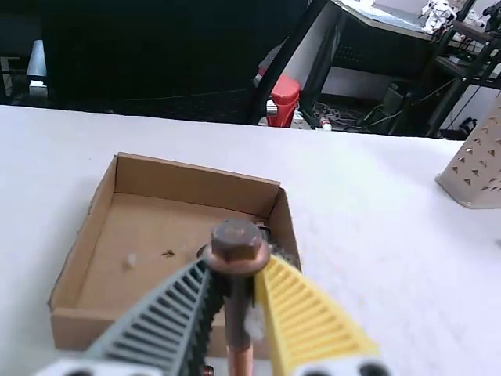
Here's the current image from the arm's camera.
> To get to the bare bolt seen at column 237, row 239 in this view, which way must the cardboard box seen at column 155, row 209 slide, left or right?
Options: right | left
right
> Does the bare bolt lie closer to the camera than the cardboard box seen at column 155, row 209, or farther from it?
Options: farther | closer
closer
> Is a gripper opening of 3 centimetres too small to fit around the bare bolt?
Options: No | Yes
No
